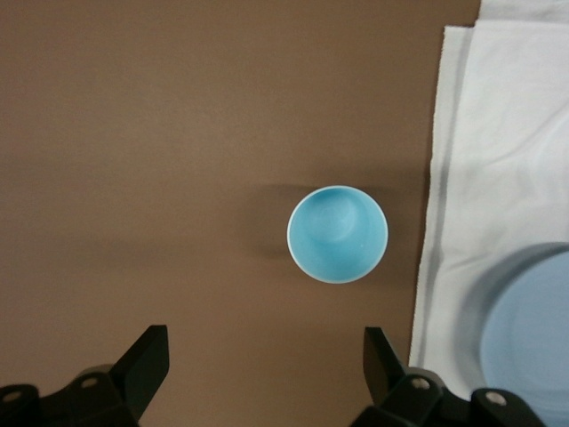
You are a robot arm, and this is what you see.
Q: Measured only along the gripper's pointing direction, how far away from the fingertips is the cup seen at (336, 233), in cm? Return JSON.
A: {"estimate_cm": 18.6}
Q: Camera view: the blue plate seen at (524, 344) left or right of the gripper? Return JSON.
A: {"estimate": "right"}
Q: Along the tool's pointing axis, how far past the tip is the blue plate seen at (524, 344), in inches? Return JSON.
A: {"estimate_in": 7.0}
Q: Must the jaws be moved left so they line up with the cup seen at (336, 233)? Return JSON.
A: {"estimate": false}
